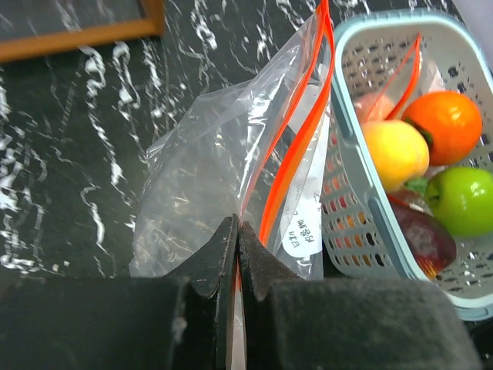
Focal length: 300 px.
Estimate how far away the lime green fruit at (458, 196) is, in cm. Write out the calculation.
Actual span ≈ 7.3 cm
Edges: (458, 167), (458, 236)
Apparent span = 236 - 167 = 69 px
Distance from the camera = focal length · actual span / apparent span = 300 · 7.3 / 69 = 31.7 cm
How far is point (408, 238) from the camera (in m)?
0.278
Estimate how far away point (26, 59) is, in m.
0.390
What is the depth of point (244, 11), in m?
0.489
